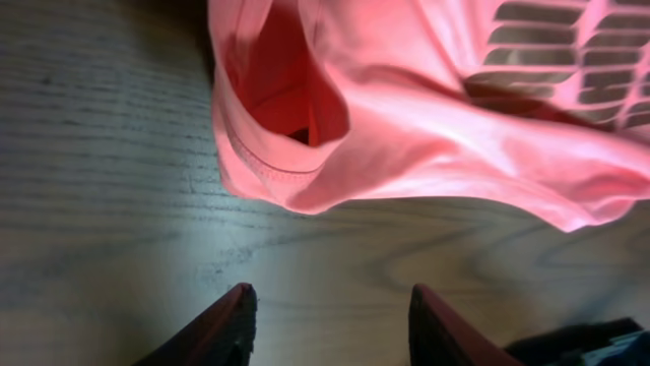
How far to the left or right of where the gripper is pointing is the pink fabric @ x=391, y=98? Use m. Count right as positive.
0.031
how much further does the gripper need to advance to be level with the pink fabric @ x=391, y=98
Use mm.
88
